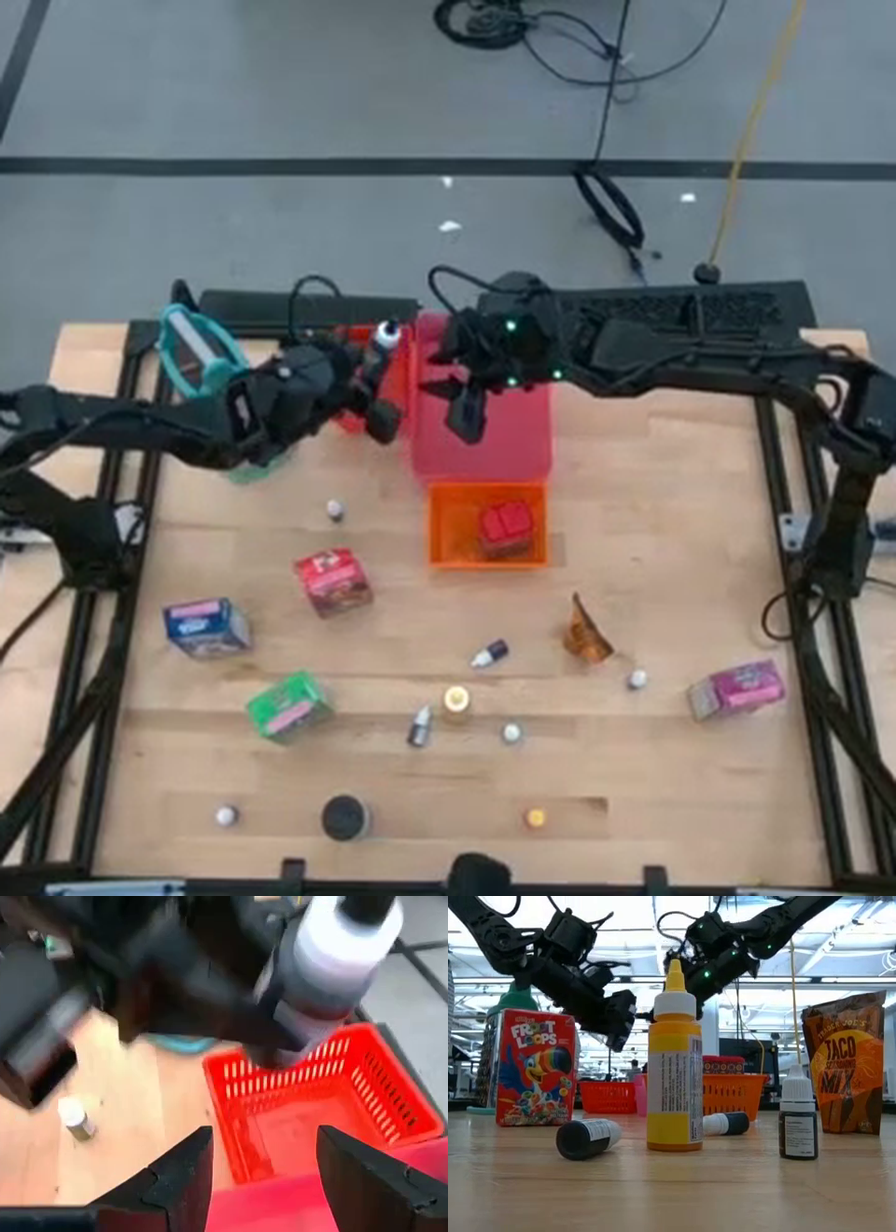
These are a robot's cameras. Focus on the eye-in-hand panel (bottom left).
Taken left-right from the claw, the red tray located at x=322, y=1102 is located 7 centimeters to the right.
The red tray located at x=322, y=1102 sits 31 centimeters from the camera.
